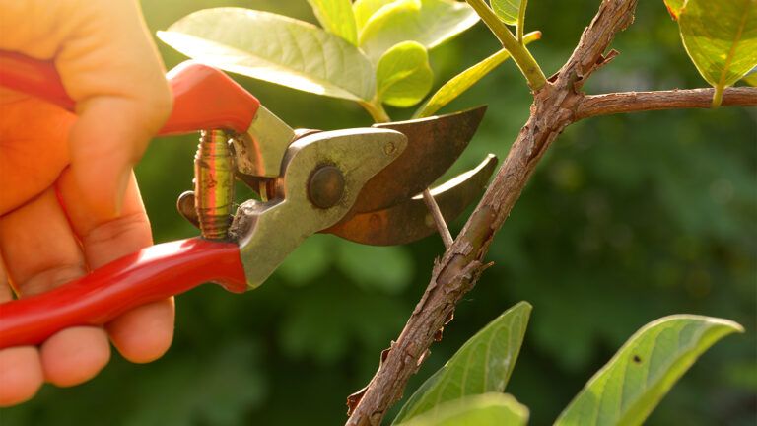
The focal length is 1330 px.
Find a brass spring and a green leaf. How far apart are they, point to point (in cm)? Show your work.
Brass spring: at (214, 184), depth ≈ 43.9 cm
Green leaf: at (274, 51), depth ≈ 45.0 cm
Offset in the image plane ≈ 4.9 cm
Depth offset = 45.0 - 43.9 = 1.1 cm
Straight-line distance = √(offset in the image plane² + depth offset²) = √(4.9² + 1.1²) = 5.0 cm
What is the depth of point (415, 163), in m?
0.47
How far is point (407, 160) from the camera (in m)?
0.47
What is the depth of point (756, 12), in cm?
39.6
